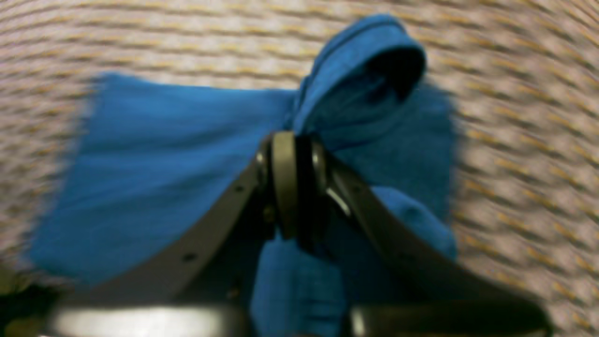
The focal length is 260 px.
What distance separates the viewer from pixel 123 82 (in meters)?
0.236

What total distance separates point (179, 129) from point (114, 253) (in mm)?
112

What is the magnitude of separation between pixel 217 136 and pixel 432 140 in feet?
0.546

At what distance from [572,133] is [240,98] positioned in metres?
0.257

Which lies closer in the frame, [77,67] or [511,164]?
[511,164]

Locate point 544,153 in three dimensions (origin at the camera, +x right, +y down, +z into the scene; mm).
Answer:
(181, -12, 188)

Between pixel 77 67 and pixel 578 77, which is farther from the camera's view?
pixel 77 67

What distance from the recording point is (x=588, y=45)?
0.644 feet

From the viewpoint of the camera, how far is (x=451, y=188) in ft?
0.618

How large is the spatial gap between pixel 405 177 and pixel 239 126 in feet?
0.442

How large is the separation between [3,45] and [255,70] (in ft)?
0.912

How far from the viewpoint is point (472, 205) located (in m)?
0.188

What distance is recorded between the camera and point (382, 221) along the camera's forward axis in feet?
0.225

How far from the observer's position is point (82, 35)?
0.252 m

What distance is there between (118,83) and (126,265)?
162mm

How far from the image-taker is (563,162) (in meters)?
0.185

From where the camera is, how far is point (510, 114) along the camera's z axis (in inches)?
7.67

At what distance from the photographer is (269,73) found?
222 millimetres

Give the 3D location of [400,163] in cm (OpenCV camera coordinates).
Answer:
(7.0, -0.4, 18.0)

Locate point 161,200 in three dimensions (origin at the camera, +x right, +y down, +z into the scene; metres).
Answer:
(-0.112, 0.025, 0.208)
